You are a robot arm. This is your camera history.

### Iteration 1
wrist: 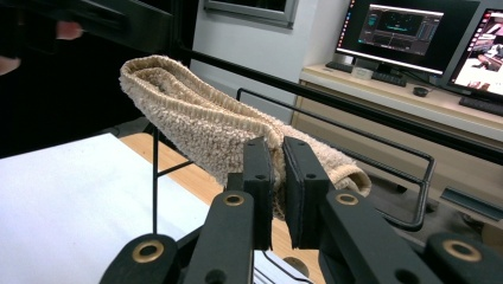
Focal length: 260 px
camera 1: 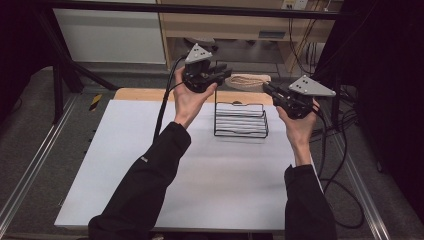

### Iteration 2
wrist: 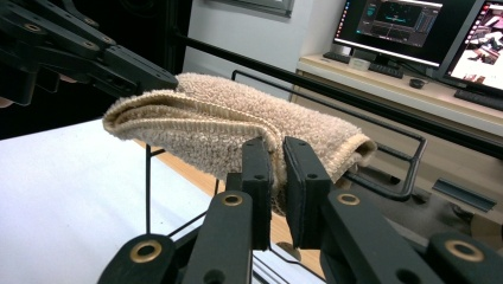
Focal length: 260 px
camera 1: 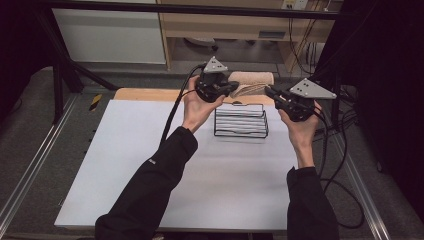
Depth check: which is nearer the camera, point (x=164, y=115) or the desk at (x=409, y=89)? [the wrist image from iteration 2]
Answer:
point (x=164, y=115)
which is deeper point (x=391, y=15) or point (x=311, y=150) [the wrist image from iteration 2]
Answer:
point (x=391, y=15)
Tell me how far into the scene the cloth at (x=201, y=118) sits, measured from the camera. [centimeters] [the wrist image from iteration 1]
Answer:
11
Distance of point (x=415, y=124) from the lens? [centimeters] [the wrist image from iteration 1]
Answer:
85
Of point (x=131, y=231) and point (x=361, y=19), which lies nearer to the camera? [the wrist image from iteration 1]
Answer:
point (x=131, y=231)
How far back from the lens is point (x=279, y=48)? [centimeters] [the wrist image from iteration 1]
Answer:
139
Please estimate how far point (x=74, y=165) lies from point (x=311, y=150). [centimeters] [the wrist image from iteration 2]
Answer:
53
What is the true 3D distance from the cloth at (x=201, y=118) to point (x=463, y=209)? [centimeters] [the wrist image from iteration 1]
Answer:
142
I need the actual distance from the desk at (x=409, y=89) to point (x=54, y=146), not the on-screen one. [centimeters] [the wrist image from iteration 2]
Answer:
128
